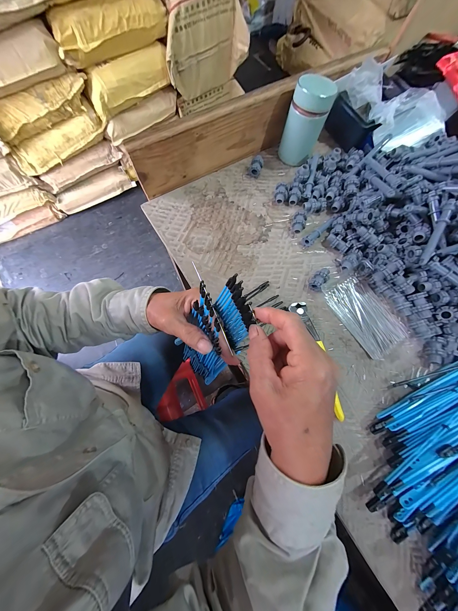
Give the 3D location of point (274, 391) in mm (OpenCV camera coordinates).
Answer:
(33, 63, 163)

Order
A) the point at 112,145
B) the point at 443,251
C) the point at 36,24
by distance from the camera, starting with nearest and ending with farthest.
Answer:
the point at 443,251, the point at 36,24, the point at 112,145

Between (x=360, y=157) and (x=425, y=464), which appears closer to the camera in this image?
(x=425, y=464)

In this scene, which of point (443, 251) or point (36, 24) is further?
point (36, 24)

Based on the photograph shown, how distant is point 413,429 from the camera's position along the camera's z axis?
284 millimetres

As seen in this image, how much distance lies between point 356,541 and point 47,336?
1.493 feet

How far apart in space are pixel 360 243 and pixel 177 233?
30.7 cm

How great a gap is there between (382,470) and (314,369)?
9.88 inches

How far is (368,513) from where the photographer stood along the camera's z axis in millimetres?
269

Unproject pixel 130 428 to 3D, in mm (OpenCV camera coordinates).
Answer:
(-161, 200, 359)

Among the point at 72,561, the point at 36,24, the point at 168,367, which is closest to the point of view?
the point at 72,561

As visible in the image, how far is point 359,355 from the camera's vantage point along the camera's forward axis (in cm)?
33.1

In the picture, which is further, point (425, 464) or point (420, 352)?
point (420, 352)

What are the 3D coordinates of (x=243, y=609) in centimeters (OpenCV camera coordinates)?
(1.1, 22.9, 16.6)

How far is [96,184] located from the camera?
1163 mm

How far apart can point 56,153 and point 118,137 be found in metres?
0.282

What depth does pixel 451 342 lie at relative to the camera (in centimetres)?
32.0

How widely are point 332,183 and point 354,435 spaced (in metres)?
0.413

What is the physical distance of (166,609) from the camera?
0.592 ft

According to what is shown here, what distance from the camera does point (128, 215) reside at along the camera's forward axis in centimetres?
125.7

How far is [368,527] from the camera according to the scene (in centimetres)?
26.5

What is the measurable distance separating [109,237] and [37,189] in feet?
1.145

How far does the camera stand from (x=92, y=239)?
1.187m
